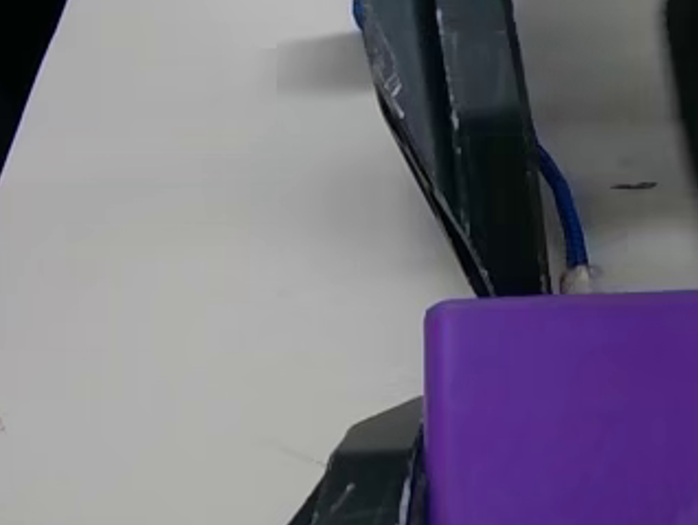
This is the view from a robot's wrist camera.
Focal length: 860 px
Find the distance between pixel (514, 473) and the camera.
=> Looks like 2.8 in.
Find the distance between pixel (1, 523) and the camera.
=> Looks like 4.4 in.
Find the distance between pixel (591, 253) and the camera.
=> Looks like 4.4 in.
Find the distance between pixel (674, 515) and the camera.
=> Looks like 2.6 in.
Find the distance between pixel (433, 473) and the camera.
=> Looks like 2.9 in.
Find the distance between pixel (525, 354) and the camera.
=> Looks like 3.1 in.
